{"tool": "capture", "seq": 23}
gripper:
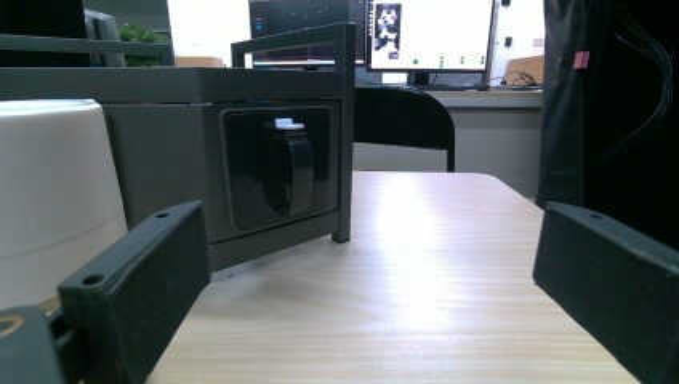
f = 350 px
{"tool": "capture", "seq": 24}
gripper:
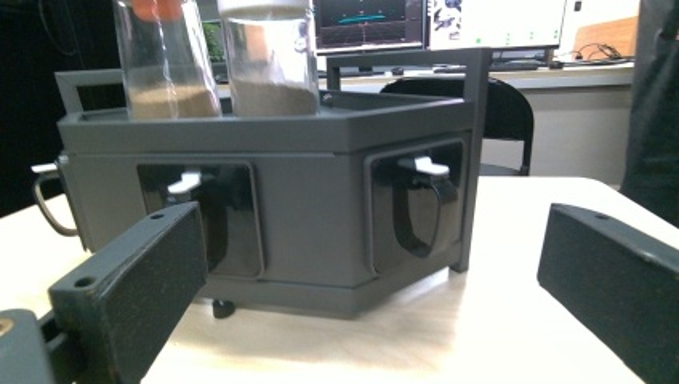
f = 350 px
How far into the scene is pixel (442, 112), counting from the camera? Roughly 20.3 centimetres.
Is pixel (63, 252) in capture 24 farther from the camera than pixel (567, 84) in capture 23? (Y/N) N.
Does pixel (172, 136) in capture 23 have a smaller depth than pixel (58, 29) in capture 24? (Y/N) Y.
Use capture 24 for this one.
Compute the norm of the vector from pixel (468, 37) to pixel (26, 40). Roughly 181.6 centimetres.
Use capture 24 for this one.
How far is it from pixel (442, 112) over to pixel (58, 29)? Roughly 166.8 centimetres.
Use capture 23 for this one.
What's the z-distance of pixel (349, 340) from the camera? Roughly 16.5 centimetres.
